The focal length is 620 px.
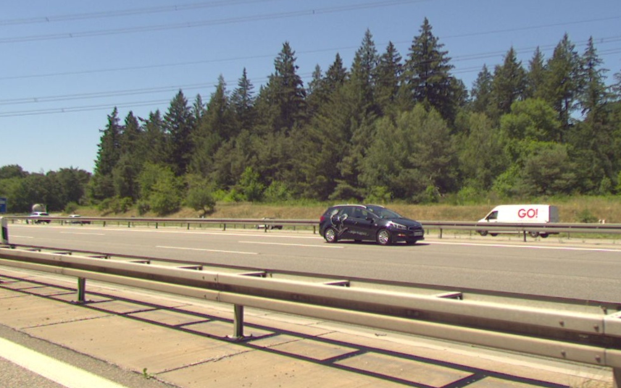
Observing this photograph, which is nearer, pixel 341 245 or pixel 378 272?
pixel 378 272

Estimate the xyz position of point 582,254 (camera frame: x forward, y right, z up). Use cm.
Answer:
(1715, 772, -166)

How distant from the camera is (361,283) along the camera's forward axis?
1147cm

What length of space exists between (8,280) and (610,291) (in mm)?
11533

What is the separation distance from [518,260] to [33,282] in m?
11.3

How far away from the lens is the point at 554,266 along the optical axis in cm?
1403

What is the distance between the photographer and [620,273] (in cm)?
1235

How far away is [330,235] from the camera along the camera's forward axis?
24.2 m

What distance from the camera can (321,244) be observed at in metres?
23.8

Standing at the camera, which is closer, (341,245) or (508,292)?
(508,292)

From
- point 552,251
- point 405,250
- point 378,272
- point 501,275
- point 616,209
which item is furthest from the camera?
point 616,209

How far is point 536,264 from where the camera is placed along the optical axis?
572 inches

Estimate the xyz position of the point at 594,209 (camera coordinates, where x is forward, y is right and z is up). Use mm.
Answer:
(56330, 26482, -1356)

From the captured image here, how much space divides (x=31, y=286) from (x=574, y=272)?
10.8 meters

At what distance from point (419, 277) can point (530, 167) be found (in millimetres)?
65189

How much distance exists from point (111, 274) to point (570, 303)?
640 centimetres

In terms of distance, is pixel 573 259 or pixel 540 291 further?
pixel 573 259

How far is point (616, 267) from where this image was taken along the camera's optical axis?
13.4 m

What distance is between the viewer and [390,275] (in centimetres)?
1278

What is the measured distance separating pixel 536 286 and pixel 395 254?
7.80 m

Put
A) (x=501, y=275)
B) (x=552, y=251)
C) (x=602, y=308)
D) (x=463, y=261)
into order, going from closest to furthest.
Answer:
(x=602, y=308) < (x=501, y=275) < (x=463, y=261) < (x=552, y=251)

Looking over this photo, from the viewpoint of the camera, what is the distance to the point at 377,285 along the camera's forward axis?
1129 centimetres

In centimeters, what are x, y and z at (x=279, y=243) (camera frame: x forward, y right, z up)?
(2508, -123, -193)
